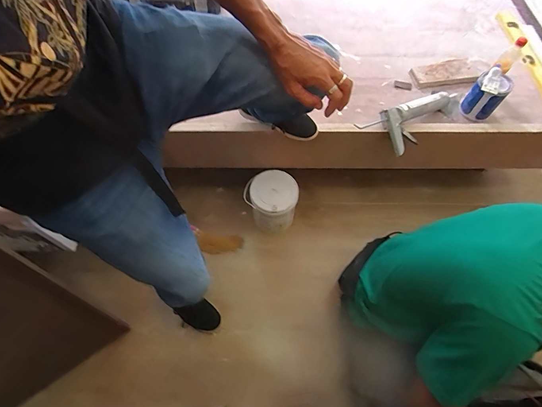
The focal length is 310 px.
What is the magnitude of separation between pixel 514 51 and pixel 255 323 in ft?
4.273

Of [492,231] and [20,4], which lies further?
[492,231]

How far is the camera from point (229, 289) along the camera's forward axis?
3.741 feet

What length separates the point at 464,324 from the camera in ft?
1.935

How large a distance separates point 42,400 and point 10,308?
1.619ft

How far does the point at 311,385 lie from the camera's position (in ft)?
3.180

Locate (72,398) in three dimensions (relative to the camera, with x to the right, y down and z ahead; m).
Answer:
(-0.633, 0.619, 0.982)

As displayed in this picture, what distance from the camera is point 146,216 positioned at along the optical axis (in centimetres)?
51.6

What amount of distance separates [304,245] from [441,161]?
588mm

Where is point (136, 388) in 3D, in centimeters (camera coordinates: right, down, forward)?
(-43.8, 60.2, 100.5)

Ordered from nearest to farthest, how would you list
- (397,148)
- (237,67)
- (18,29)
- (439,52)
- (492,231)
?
(18,29), (237,67), (492,231), (397,148), (439,52)

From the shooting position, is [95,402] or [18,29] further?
[95,402]

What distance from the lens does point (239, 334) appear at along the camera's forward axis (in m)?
1.066

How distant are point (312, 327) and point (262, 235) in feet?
1.323

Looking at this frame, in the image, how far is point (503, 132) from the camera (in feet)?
3.389

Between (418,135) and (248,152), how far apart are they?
57.4cm

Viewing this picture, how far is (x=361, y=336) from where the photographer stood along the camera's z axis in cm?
101.3

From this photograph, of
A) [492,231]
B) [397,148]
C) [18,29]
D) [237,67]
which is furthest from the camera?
[397,148]

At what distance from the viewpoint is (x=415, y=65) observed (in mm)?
1208

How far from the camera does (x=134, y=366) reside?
103.6 cm

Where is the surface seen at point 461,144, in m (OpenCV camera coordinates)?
(0.635, -0.197, 1.043)

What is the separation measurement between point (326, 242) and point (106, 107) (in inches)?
39.44

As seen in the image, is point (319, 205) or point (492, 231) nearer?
point (492, 231)
